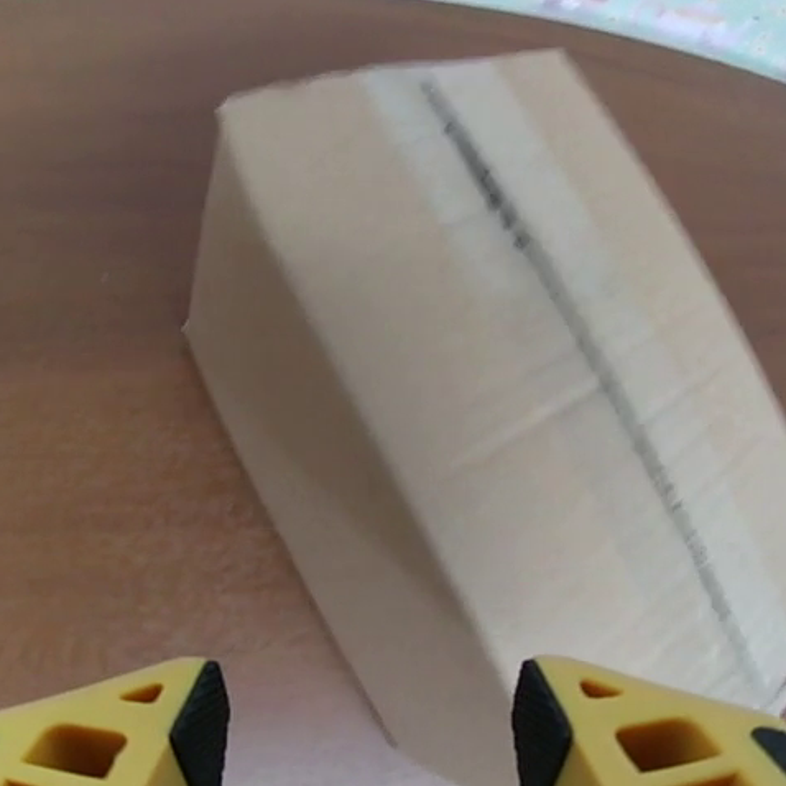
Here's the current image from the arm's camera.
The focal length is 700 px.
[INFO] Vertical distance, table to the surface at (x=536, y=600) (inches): 6.4
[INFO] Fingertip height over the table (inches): 8.8
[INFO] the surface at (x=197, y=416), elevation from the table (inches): 0.0
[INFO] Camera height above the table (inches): 12.6
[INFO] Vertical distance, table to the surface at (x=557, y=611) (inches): 6.4
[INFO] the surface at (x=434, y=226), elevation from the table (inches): 6.4
